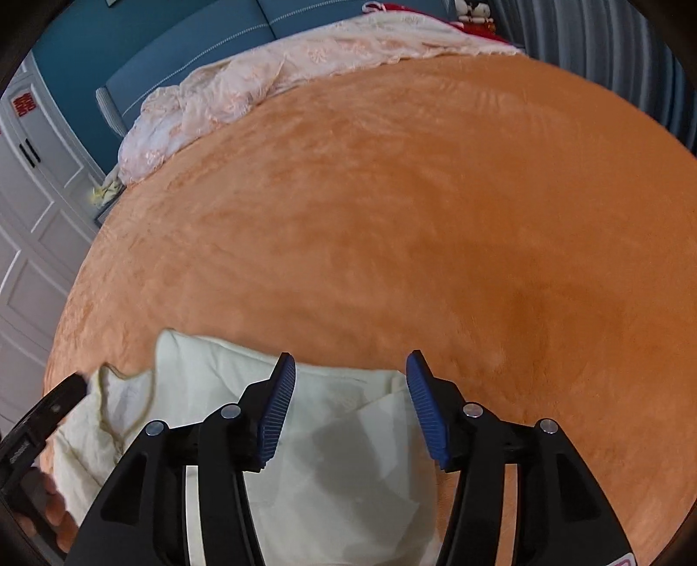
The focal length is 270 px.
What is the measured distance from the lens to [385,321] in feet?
0.559

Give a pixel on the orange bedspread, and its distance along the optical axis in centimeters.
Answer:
(413, 218), 21.4 centimeters

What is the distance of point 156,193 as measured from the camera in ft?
1.751

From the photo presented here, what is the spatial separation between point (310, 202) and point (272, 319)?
133mm

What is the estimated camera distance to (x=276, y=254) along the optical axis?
9.27 inches

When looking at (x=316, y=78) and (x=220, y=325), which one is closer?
(x=220, y=325)

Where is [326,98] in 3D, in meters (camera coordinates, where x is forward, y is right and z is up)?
(0.502, -0.056, 0.445)

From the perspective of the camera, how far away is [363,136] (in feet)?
1.065

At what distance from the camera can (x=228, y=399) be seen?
13.9 cm

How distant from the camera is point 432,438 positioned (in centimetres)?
7.5

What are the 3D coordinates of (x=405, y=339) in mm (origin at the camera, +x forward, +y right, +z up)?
(160, 33, -29)

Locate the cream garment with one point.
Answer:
(331, 443)

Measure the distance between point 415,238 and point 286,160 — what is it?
249 mm

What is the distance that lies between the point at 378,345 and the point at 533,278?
0.381ft

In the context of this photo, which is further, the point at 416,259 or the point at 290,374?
the point at 416,259

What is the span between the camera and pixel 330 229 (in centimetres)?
23.3

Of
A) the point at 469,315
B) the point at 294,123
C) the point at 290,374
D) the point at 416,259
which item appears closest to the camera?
the point at 290,374

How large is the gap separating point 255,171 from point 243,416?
37.6 centimetres

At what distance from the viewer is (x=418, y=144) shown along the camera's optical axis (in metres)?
0.279
